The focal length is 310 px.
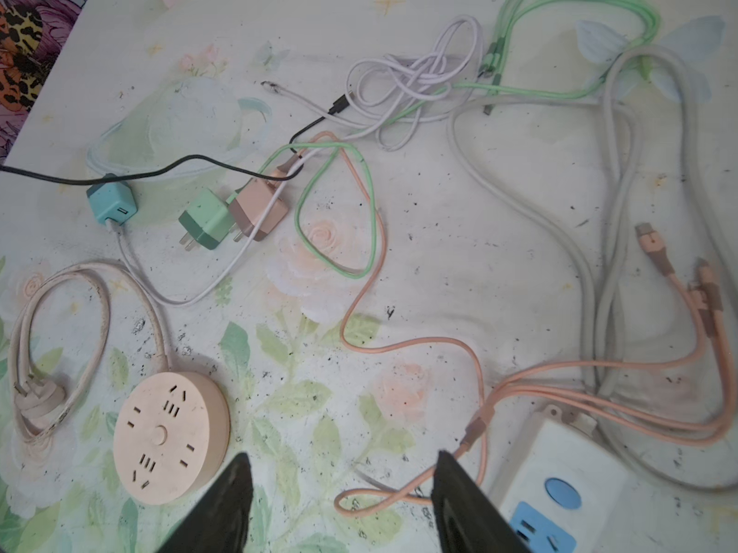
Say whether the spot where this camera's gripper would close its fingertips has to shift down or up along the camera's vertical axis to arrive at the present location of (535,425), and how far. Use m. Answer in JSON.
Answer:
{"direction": "down", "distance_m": 0.040}

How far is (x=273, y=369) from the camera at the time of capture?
275 millimetres

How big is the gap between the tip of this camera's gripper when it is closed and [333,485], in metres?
0.184

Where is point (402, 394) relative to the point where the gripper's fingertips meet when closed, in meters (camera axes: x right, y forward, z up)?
(0.036, 0.161, -0.036)

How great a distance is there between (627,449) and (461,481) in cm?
21.7

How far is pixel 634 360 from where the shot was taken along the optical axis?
23.4 cm

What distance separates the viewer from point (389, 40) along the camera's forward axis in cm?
35.1

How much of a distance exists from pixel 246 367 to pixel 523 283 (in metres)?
0.251

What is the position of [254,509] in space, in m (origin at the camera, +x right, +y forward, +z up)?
(-0.097, 0.246, -0.185)

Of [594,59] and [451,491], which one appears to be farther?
[594,59]

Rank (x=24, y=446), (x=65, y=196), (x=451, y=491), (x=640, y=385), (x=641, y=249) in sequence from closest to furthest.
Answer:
(x=451, y=491) < (x=640, y=385) < (x=641, y=249) < (x=24, y=446) < (x=65, y=196)

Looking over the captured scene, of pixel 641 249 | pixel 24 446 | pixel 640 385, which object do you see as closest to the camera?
pixel 640 385

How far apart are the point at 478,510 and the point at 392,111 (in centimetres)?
31.7

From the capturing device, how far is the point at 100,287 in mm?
327

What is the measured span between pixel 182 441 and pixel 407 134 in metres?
0.329

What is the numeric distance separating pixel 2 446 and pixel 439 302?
499 millimetres

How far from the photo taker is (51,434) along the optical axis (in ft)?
0.950

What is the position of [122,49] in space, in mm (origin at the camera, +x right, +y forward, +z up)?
(-362, 439, 311)

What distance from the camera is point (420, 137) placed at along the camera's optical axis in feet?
1.026

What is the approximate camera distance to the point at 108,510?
265 mm

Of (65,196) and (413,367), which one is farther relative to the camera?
(65,196)

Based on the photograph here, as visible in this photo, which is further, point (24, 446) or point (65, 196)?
point (65, 196)

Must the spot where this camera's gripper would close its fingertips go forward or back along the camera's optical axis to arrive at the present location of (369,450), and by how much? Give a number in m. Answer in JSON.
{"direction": "forward", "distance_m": 0.153}

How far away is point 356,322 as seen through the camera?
27.4cm

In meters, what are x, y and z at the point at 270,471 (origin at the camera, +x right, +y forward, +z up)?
(-0.086, 0.252, -0.157)

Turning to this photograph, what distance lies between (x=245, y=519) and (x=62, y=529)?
37.1 centimetres

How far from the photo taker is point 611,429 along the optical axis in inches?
8.83
